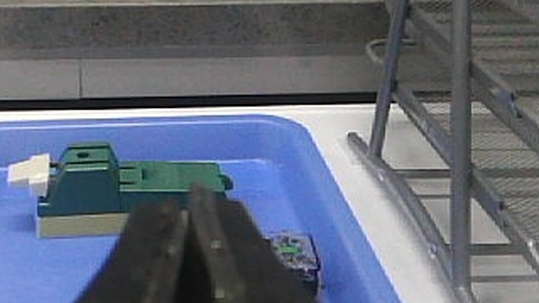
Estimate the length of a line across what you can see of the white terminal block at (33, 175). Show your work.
True size ≈ 2.7 cm
Edge pixels: (7, 175), (49, 175)
Size in the image = 49 - 7 = 42 px
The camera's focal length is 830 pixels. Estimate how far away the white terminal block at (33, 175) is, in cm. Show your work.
Distance from the camera = focal length * true size / size in the image = 830 * 2.7 / 42 = 53.4 cm
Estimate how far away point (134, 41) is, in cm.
71.5
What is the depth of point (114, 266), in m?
0.097
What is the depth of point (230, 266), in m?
0.094
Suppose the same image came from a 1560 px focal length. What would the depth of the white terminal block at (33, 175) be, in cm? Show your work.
Distance from the camera = focal length * true size / size in the image = 1560 * 2.7 / 42 = 100.3 cm
